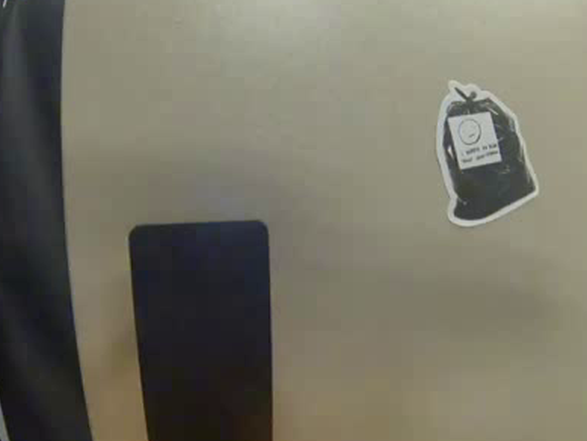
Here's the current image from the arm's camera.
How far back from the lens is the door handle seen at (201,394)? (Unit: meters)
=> Close to 0.106 m.
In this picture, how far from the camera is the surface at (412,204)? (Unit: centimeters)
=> Close to 14.1 cm.
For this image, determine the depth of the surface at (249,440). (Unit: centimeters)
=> I'd estimate 10.8 cm.
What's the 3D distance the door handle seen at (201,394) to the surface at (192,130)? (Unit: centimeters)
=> Just about 8.2 cm.
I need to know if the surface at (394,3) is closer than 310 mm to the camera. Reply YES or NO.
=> YES
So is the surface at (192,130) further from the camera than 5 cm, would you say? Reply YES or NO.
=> YES
